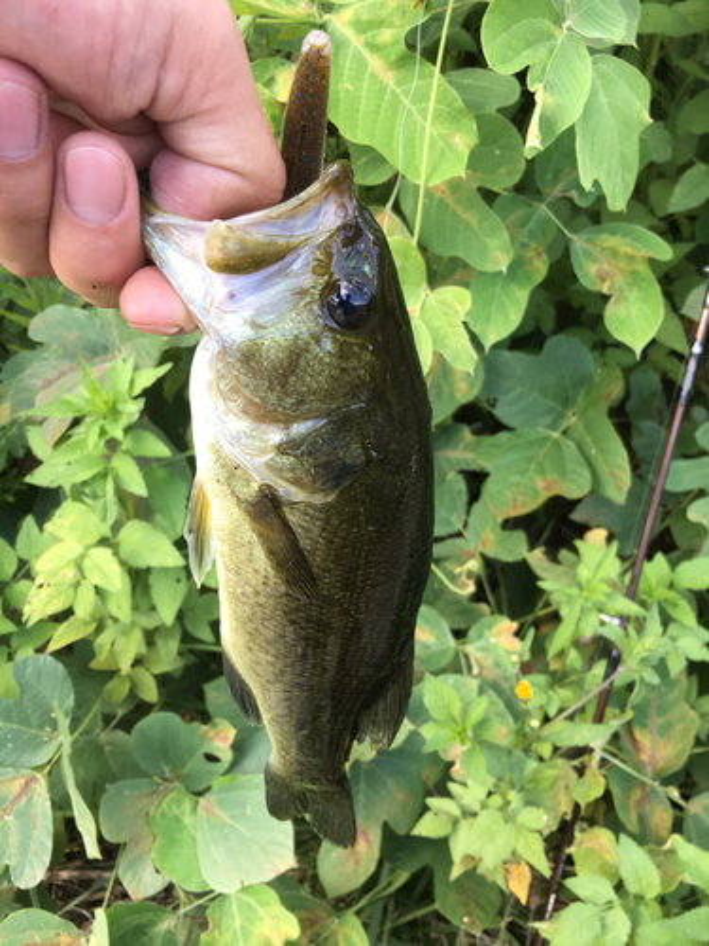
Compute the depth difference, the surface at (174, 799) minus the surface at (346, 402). 8.0in
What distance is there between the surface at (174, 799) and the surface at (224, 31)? 19.2in
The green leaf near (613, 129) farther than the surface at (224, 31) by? 4.5in
